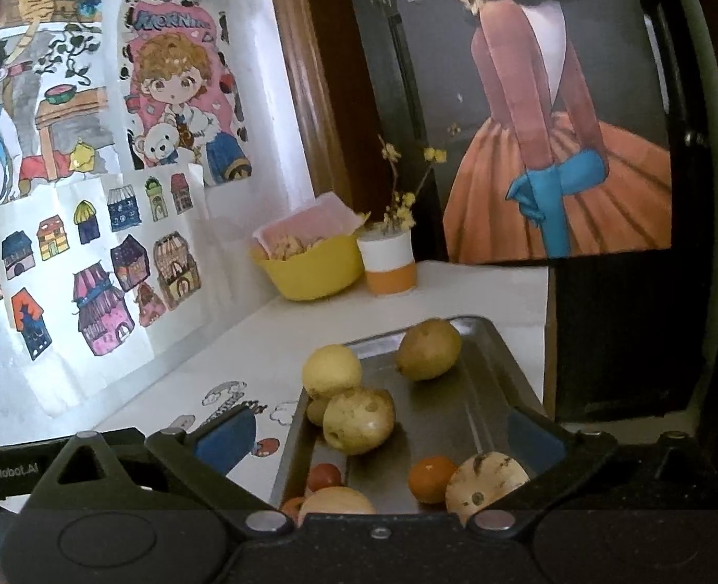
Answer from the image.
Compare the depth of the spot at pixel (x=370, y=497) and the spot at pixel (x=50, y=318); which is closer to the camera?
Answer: The spot at pixel (x=370, y=497)
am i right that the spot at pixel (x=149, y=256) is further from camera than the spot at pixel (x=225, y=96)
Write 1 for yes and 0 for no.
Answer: 0
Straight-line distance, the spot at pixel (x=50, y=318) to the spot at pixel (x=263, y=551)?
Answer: Roughly 47cm
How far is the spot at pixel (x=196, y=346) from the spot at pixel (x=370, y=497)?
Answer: Roughly 42cm
